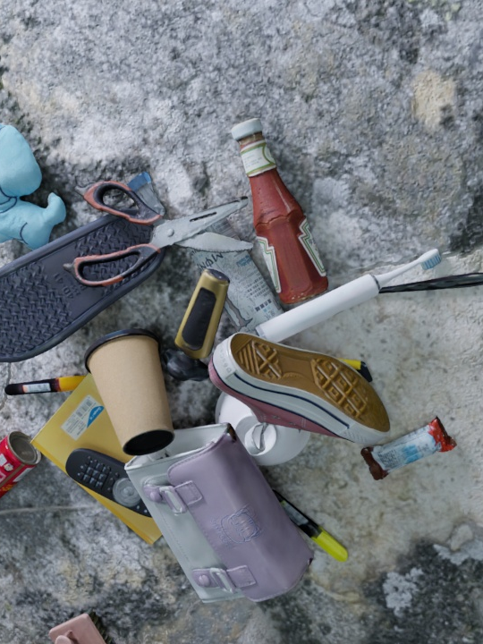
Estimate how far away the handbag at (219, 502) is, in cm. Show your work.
Edges: (176, 430), (284, 594)
True size across the view ≈ 22.7 cm
Size in the image = √((284 − 176)² + (594 − 430)²) = 196 px
Focal length ≈ 820 px
Distance from the camera = focal length × true size ÷ size in the image = 820 × 22.7 ÷ 196 = 95.0 cm
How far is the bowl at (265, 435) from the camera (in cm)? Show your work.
Edges: (215, 408), (304, 449)
True size across the view ≈ 11.4 cm
Size in the image = √((304 − 215)² + (449 − 408)²) = 98 px
Distance from the camera = focal length × true size ÷ size in the image = 820 × 11.4 ÷ 98 = 95.4 cm
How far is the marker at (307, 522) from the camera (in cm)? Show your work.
Edges: (275, 493), (348, 557)
True size across the view ≈ 11.9 cm
Size in the image = √((348 − 275)² + (557 − 493)²) = 97 px
Distance from the camera = focal length × true size ÷ size in the image = 820 × 11.9 ÷ 97 = 100.6 cm
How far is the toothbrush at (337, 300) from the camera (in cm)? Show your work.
Edges: (260, 336), (439, 252)
True size across the view ≈ 21.7 cm
Size in the image = √((439 − 260)² + (336 − 252)²) = 198 px
Distance from the camera = focal length × true size ÷ size in the image = 820 × 21.7 ÷ 198 = 89.9 cm
